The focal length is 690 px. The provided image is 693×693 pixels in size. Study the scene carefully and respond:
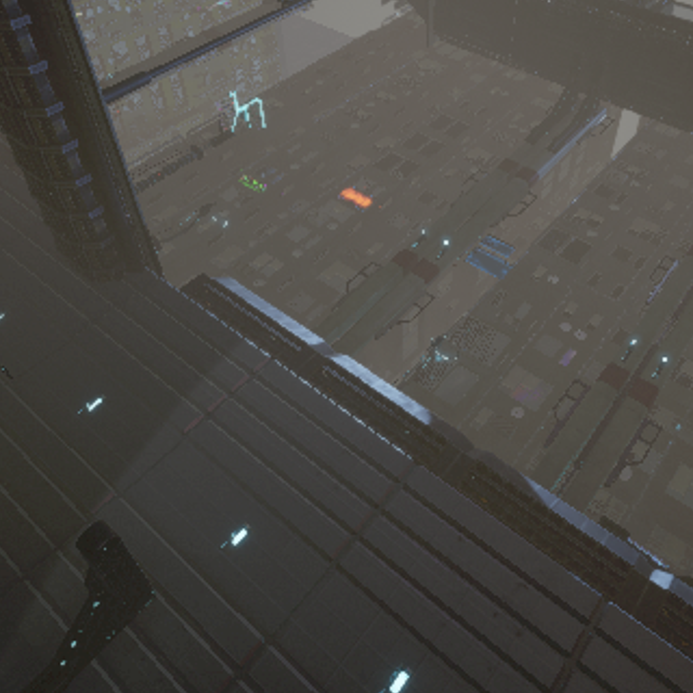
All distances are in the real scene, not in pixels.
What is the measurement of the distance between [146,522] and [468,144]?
3686 cm

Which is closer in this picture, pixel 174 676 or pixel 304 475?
pixel 174 676

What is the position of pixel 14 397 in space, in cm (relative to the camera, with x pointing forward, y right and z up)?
(2310, -1027, -135)

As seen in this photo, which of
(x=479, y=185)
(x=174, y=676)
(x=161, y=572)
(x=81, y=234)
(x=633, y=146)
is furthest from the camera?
(x=633, y=146)

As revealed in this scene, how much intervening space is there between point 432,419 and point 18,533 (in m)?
12.0

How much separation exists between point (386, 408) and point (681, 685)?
1048cm

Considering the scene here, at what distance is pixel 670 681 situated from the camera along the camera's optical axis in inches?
668

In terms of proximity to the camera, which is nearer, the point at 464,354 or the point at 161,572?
the point at 161,572

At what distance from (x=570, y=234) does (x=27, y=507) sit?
31.3 metres

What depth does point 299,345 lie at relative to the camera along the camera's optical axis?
24.5 meters

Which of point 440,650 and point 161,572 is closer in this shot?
point 440,650

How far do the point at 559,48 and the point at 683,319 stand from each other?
1811 cm

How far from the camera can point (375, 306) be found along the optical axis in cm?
3024

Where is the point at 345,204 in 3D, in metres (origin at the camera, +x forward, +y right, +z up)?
(42.84, 0.02, 9.12)

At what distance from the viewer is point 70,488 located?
21.1 m

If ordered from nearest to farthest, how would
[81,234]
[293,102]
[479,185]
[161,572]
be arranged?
[161,572] < [81,234] < [479,185] < [293,102]

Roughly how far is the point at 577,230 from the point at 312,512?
89.3ft

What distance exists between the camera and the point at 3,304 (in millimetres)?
25887

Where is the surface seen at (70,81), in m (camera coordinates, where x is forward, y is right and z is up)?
(19.80, -7.94, 7.77)

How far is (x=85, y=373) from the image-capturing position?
78.0ft

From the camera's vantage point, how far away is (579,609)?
1804 centimetres

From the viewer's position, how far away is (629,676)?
56.0ft

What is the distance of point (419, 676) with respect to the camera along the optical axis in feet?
58.0
